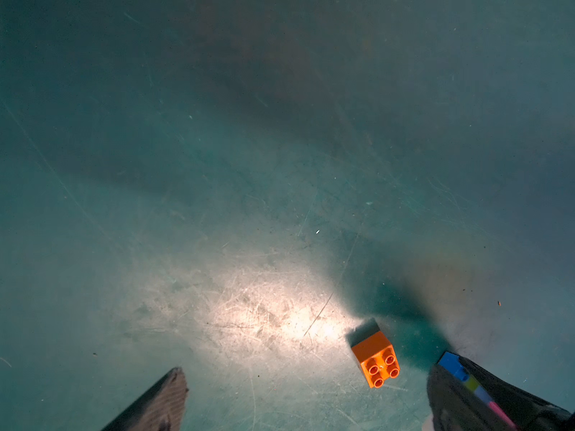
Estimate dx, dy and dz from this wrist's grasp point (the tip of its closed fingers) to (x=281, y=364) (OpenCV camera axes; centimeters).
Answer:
(-1.2, 6.5, 11.1)

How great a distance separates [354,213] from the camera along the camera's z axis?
7.16 inches

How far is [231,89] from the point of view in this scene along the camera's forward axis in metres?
0.149

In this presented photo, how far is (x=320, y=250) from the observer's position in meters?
0.184

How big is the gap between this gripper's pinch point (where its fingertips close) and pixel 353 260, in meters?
0.111

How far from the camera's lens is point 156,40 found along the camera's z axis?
139 millimetres

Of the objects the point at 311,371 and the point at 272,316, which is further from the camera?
the point at 311,371

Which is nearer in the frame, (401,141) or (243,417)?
(401,141)

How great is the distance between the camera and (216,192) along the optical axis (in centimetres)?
16.1

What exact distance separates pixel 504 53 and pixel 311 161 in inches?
6.52

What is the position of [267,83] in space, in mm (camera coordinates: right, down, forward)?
(-11, -74, 152)

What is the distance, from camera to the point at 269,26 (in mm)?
145

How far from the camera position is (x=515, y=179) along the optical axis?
20.1cm

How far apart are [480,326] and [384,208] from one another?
7.22 inches

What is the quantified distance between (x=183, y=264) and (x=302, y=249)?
0.272 feet

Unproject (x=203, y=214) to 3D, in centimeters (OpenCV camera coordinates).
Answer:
(-5.4, 0.0, 16.3)

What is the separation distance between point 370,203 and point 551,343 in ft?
1.075

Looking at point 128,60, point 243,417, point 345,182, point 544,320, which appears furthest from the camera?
point 544,320

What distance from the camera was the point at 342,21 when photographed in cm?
15.1

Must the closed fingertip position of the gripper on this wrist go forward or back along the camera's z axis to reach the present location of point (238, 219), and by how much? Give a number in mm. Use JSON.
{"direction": "forward", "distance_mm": 76}

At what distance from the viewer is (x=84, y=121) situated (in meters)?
0.142

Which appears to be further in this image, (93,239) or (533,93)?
(533,93)

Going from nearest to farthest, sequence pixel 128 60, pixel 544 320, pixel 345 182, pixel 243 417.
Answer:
1. pixel 128 60
2. pixel 345 182
3. pixel 243 417
4. pixel 544 320

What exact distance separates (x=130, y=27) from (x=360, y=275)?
0.679ft

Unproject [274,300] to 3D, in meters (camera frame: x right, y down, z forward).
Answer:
(-0.010, 0.062, 0.187)

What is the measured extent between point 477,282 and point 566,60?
0.618ft

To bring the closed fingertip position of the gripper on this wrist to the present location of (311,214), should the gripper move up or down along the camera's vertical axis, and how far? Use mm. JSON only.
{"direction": "up", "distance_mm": 55}
